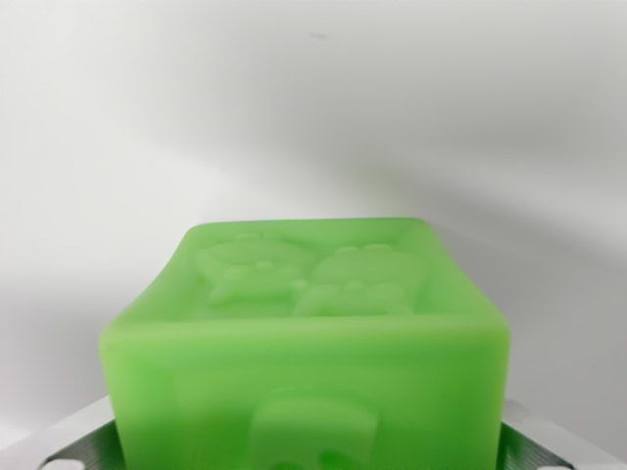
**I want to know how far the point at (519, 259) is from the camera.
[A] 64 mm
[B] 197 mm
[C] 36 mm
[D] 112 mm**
D

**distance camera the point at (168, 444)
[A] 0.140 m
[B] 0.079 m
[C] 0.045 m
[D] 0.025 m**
B

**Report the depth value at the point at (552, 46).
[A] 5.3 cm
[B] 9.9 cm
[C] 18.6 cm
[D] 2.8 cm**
B

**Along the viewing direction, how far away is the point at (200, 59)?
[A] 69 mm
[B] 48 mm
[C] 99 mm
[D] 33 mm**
C

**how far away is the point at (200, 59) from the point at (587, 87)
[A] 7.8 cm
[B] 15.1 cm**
A

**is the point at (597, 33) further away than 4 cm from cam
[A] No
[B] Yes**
B

